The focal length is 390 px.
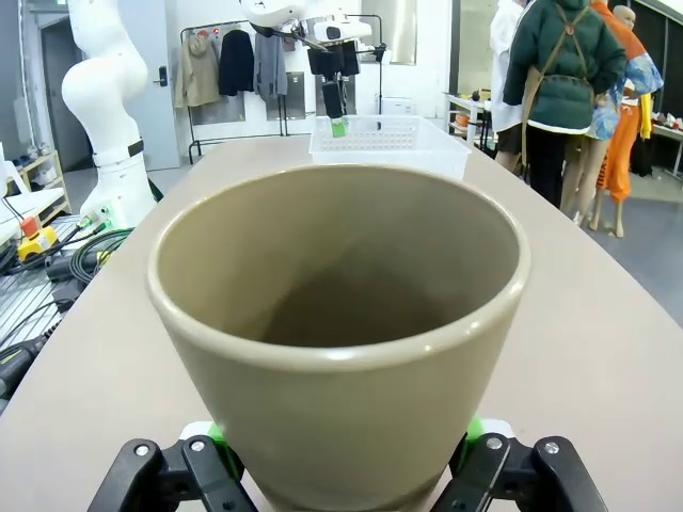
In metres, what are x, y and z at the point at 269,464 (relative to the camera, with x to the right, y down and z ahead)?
(-0.016, 0.043, 0.078)

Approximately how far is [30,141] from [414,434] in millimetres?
3774

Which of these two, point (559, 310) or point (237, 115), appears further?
point (237, 115)

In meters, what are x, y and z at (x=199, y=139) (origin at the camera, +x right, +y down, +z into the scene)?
(-1.496, -1.362, 3.683)

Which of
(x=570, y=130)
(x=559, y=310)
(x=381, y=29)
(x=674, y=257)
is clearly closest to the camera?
(x=559, y=310)

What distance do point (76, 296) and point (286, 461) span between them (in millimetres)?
652

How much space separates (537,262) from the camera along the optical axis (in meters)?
0.375

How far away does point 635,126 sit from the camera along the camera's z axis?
182.1 cm

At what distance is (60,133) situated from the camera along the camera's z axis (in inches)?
145.40

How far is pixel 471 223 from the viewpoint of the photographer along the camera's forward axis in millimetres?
99

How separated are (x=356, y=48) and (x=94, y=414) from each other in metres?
0.624

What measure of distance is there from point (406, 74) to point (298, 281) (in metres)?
3.880

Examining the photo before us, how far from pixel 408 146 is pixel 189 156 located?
141.05 inches

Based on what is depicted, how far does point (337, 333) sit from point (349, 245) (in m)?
0.035

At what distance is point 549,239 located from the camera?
16.58 inches

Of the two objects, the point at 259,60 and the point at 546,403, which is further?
the point at 259,60

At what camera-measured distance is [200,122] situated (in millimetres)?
3586

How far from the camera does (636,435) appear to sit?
190 mm

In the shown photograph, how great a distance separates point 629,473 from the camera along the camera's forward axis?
168 mm

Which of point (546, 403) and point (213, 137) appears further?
point (213, 137)

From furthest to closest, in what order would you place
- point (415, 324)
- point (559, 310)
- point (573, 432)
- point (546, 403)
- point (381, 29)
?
point (381, 29), point (559, 310), point (546, 403), point (573, 432), point (415, 324)

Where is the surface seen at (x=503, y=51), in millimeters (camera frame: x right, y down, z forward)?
(799, -1093, 1609)

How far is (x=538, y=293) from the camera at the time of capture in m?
0.331
